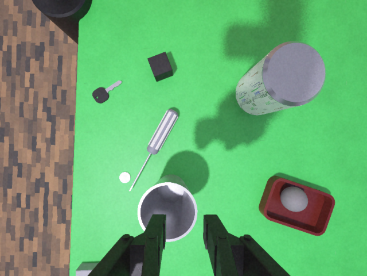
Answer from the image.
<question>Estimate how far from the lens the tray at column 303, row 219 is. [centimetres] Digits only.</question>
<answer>32.5</answer>
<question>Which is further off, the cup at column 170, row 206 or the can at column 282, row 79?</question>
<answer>cup</answer>
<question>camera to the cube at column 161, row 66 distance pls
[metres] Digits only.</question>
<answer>0.288</answer>
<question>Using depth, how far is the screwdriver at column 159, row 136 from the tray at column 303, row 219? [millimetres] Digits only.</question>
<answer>284</answer>
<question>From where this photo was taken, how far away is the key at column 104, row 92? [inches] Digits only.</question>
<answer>12.3</answer>
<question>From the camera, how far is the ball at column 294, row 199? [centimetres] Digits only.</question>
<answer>28.8</answer>
